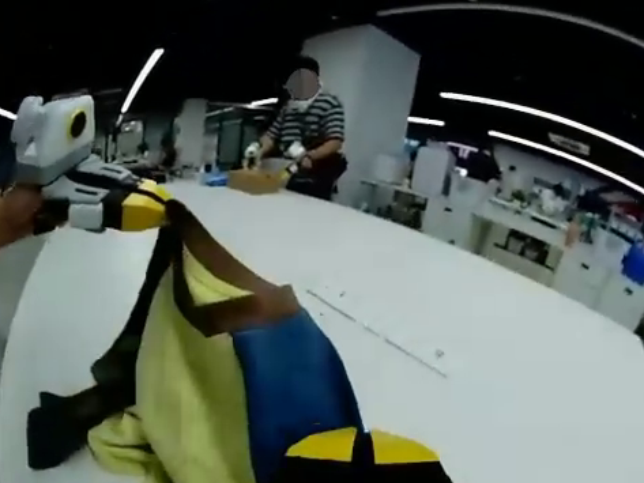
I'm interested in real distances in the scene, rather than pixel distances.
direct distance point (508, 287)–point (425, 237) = 37.8 cm.
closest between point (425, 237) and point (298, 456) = Point (298, 456).
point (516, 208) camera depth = 393.3 cm.
